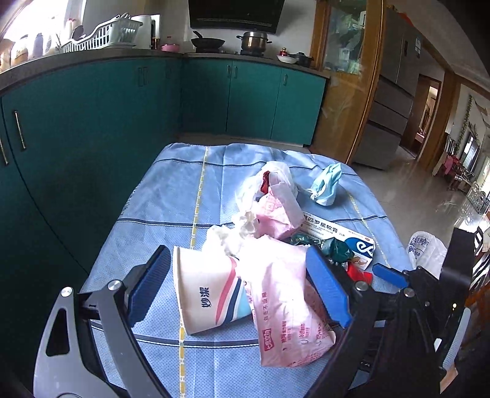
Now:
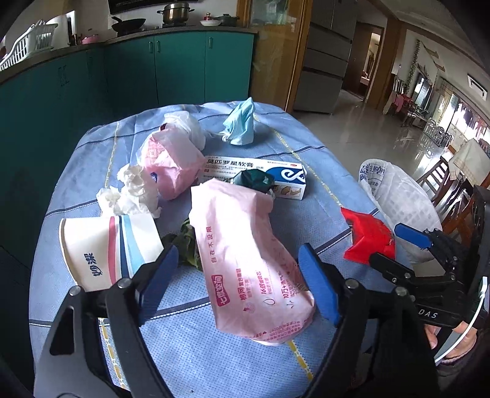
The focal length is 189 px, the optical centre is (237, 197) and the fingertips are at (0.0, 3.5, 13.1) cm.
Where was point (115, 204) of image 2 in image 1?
[225, 244]
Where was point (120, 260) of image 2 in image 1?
[231, 298]
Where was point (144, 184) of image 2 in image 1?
[254, 231]
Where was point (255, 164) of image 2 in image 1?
[339, 230]
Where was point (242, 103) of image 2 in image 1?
[331, 166]
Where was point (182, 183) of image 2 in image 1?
[282, 236]
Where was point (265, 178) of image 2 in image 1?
[348, 251]
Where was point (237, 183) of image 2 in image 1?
[326, 248]
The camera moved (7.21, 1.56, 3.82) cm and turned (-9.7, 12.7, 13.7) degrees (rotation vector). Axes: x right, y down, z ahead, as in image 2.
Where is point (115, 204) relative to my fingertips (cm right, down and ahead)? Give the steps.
Match in image 1: (225, 244)
Lens distortion: too large to triangulate
Depth ≈ 15.5 cm
Right of the camera ≈ -11.8 cm
Down from the camera ≈ 0.8 cm
From the fingertips = (right, down, depth) - fingertips = (-11.8, 0.8, 15.5) - (0.0, 3.5, 13.1) = (-11.8, -2.7, 2.4) cm
Would closing now pinch that exact spot? no
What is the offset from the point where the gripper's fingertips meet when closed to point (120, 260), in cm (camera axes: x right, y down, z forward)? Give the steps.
Match in image 1: (231, 298)
Lens distortion: too large to triangulate
Depth ≈ 12.4 cm
Right of the camera ≈ -9.4 cm
Down from the camera ≈ 5.0 cm
From the fingertips = (right, down, depth) - fingertips = (-9.4, 5.0, 12.4) - (0.0, 3.5, 13.1) = (-9.4, 1.5, -0.7) cm
Would closing now pinch that exact spot? no
